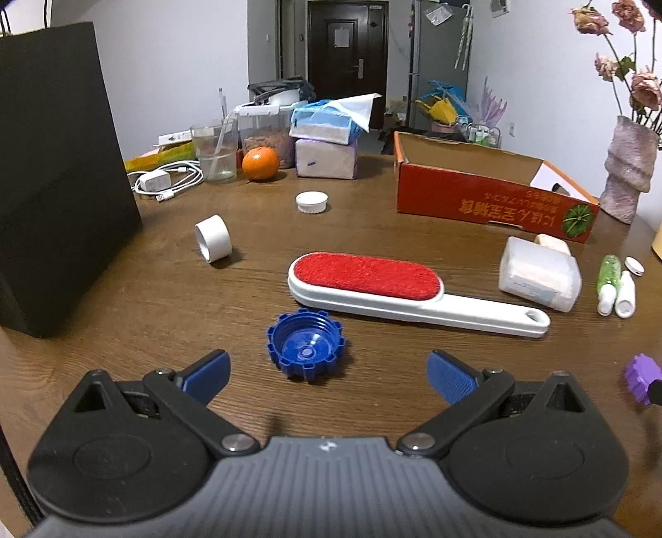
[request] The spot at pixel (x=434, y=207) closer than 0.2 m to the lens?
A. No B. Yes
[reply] A
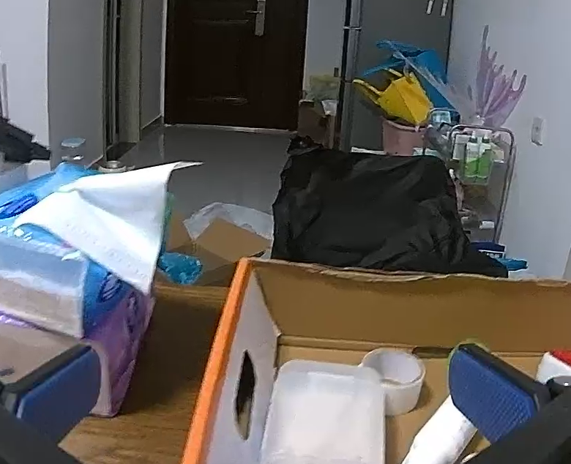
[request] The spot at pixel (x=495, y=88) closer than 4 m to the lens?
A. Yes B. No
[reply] A
